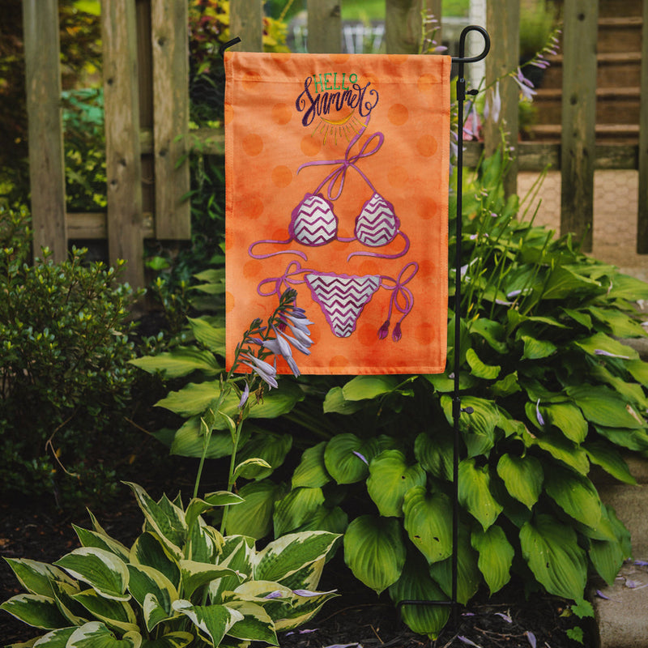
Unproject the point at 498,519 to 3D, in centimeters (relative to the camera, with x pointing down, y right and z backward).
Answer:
(63, 57, -228)

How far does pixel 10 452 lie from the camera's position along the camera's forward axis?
2408mm

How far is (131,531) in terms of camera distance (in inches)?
96.7

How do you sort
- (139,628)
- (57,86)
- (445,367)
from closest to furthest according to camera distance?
(139,628)
(445,367)
(57,86)

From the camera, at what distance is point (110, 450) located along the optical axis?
2754mm

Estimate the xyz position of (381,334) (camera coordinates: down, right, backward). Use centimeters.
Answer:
(3, 16, -194)

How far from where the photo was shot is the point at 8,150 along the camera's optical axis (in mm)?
4062

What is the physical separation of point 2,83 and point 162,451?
285cm

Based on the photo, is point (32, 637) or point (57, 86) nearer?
point (32, 637)

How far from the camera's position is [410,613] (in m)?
2.03

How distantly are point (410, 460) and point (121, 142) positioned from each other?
2144 mm

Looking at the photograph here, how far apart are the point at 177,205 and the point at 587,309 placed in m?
2.00

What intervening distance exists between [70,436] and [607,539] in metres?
1.84

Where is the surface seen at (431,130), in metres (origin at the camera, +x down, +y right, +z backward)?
(-0.52, 0.29, -1.89)

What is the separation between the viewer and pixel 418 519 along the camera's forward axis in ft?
6.61

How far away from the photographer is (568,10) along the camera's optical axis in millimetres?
3400

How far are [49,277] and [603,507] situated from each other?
200cm

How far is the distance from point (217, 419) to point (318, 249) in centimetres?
70

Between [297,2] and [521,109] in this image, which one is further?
[297,2]

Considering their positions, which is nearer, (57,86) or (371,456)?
(371,456)

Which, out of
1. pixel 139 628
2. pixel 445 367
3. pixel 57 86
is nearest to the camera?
pixel 139 628

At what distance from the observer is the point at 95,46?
4.52 meters

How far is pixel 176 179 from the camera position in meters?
3.47
